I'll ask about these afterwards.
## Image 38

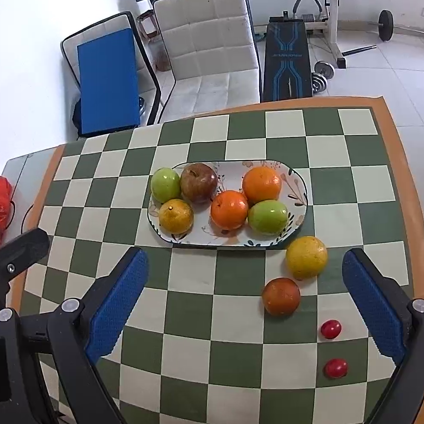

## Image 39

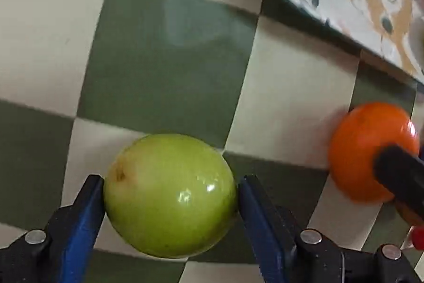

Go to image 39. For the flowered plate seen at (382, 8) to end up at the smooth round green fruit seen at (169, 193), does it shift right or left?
left

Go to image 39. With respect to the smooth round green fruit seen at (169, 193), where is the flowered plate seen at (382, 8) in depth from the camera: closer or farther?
farther

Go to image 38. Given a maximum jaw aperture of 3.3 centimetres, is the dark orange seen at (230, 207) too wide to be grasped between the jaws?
yep

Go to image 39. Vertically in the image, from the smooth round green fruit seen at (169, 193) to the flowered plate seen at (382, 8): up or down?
up

